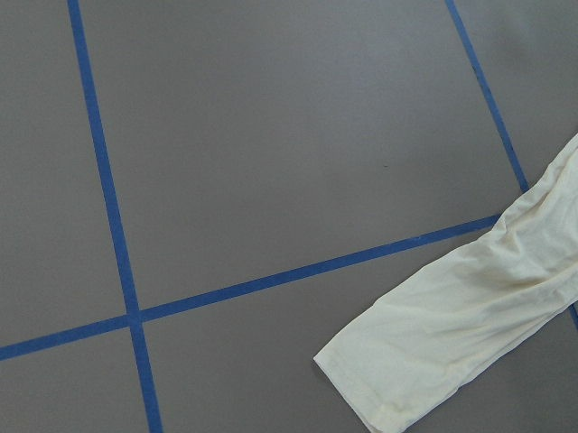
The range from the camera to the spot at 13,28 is 15.3 inches.
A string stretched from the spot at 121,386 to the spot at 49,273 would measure 4.3 inches.
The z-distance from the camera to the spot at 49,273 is 13.5 inches.
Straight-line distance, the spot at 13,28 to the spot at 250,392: 15.6 inches.
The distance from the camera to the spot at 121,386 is 13.1 inches.
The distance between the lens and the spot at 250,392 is 13.6 inches.
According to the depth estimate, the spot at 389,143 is 16.7 inches from the camera.
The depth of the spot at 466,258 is 15.6 inches.
